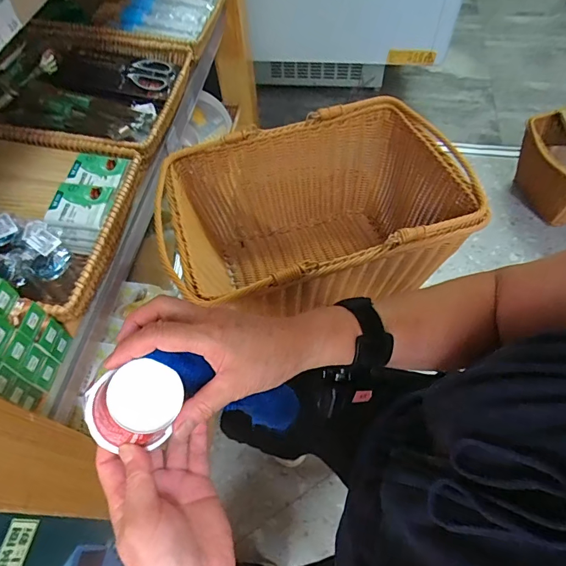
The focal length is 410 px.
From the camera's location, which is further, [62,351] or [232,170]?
[232,170]

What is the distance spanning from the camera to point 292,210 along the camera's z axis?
904 mm

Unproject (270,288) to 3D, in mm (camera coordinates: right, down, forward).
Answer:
(-17, 7, 528)

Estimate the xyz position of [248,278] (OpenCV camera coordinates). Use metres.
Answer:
(-0.071, -0.008, 0.835)

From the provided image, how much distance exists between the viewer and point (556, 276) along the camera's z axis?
0.289 metres

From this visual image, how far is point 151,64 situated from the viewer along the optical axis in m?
0.950

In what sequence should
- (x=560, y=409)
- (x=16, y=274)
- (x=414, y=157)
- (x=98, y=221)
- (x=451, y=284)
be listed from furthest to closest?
(x=414, y=157) > (x=98, y=221) > (x=16, y=274) > (x=451, y=284) > (x=560, y=409)

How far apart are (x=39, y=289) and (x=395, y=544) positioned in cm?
56.5

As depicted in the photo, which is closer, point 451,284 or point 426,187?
point 451,284

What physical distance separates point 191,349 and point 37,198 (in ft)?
1.807

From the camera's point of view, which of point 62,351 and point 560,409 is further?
point 62,351

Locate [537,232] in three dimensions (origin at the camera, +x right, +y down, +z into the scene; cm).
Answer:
(89.0, -17.8, 141.9)

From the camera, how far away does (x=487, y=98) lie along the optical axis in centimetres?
192.6

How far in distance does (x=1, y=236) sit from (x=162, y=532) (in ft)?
1.821

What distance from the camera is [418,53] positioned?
1.515m

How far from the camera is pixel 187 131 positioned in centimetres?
130.6

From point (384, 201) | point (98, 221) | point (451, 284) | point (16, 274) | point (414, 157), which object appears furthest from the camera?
point (384, 201)

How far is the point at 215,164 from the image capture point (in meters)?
0.763

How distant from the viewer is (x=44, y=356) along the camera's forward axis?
0.569m

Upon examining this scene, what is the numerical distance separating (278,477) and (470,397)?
89.7 centimetres

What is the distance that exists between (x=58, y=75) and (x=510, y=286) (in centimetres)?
116.2

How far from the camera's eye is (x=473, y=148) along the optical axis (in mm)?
1680

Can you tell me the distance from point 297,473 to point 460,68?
2.092 meters
